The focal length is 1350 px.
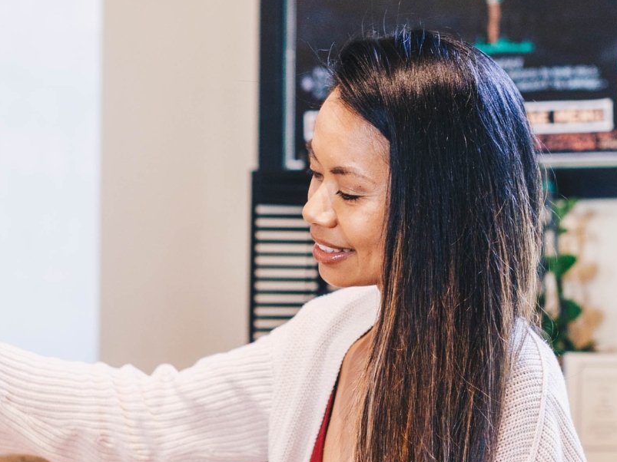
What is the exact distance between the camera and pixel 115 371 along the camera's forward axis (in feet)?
5.81

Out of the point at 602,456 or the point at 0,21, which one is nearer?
the point at 602,456

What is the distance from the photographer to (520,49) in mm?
2575

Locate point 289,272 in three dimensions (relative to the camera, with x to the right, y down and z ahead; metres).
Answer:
(-0.04, 0.08, 2.62)

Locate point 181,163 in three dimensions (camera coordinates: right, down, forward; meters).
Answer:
(-0.28, -0.15, 2.95)

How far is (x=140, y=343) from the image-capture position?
2974 millimetres

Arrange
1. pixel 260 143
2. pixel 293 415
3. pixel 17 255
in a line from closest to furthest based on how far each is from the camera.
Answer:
pixel 293 415, pixel 260 143, pixel 17 255

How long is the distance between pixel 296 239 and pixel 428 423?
3.60 feet

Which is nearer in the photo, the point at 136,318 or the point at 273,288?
the point at 273,288

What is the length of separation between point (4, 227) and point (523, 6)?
5.15 feet

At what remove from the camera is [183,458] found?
1.77 m

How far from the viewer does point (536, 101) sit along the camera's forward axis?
2.56 metres

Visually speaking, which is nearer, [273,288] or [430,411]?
[430,411]

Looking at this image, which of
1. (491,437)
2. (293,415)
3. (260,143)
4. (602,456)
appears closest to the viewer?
(491,437)

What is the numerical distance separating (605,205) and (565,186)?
80 millimetres

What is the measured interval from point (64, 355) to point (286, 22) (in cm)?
110

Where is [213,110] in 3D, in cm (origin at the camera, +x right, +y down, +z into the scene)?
(-21, -26, 291)

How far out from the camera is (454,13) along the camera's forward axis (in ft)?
8.66

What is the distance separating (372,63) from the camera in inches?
59.9

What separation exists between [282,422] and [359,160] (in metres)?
0.38

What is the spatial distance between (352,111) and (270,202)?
3.23ft

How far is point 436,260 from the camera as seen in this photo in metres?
1.47

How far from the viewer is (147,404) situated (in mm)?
1758
